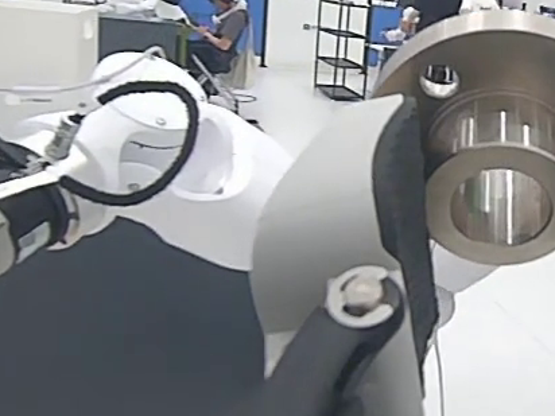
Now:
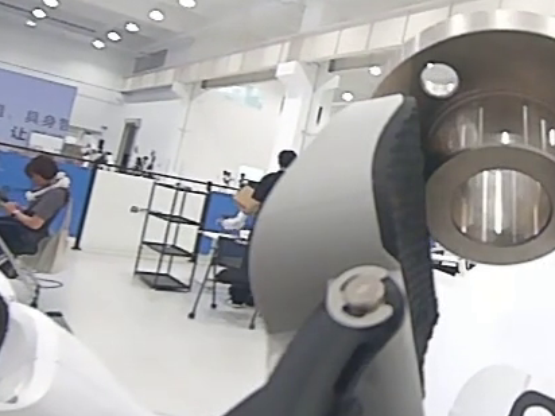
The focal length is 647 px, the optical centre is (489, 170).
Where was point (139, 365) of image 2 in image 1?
hidden
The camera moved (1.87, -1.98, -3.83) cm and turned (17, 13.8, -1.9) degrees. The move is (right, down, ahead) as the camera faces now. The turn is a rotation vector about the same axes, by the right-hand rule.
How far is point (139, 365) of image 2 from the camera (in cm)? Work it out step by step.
Match in image 1: hidden, so can't triangulate
Depth: about 364.8 cm
